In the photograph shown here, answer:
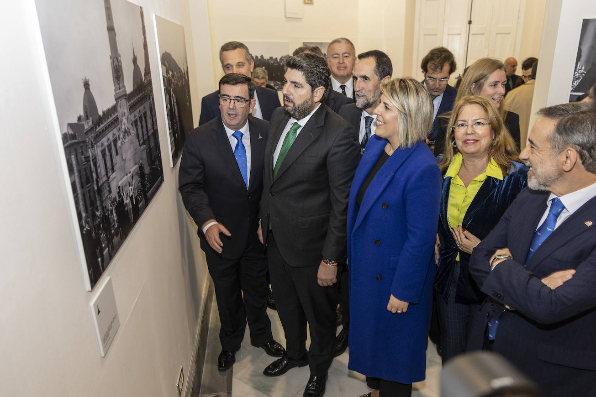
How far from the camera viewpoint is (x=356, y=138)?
8.48 feet

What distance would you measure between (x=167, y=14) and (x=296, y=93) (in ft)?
4.43

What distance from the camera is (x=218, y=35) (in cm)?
649

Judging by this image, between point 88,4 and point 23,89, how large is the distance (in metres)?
0.56

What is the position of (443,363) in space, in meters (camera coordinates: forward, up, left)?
(2.90, -1.18, -1.04)

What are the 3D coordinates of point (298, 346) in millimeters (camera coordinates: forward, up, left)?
(3197, -1163, -7)

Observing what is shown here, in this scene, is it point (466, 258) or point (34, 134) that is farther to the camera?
point (466, 258)

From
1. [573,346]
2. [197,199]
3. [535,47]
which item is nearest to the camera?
[573,346]

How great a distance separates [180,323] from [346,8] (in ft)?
22.1

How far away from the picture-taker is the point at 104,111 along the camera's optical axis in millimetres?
1475

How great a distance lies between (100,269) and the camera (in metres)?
1.37

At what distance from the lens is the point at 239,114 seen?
2860 mm

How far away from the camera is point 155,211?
2323 millimetres

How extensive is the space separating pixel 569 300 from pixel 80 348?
1.69 m

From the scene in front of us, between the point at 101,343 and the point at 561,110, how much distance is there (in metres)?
1.99

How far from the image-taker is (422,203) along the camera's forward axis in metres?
2.13

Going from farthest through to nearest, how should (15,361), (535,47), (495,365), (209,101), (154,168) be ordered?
(535,47) → (209,101) → (154,168) → (15,361) → (495,365)

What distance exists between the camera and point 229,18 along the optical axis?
6.45 m

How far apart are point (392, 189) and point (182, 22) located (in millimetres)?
2952

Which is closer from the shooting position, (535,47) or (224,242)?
(224,242)

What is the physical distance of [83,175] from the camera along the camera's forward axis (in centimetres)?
127

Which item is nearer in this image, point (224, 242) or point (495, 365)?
point (495, 365)

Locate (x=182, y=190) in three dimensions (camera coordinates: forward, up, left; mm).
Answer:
(2909, 61, 826)
